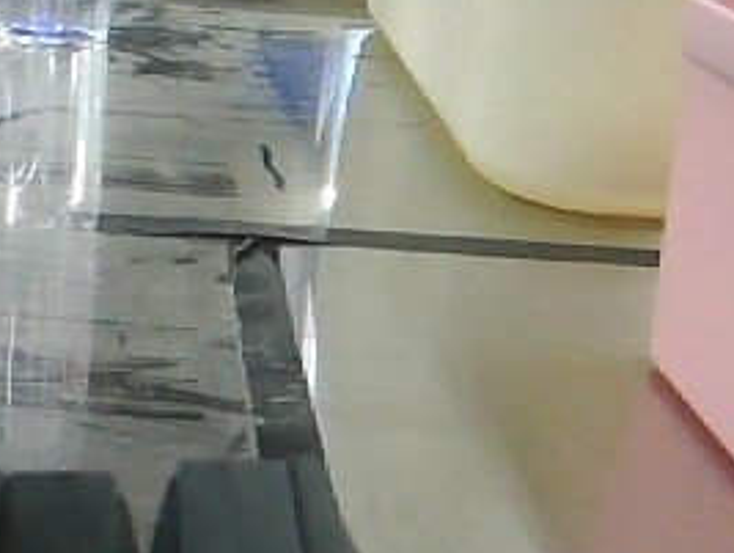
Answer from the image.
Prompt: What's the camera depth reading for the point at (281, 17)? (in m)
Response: approx. 0.749 m

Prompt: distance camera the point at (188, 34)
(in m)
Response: approx. 0.689 m

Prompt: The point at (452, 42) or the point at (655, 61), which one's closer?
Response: the point at (655, 61)

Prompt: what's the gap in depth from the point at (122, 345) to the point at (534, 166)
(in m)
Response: approx. 0.133 m

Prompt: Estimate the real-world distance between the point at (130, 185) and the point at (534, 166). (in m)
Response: approx. 0.141 m

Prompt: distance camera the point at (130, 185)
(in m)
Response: approx. 0.469 m

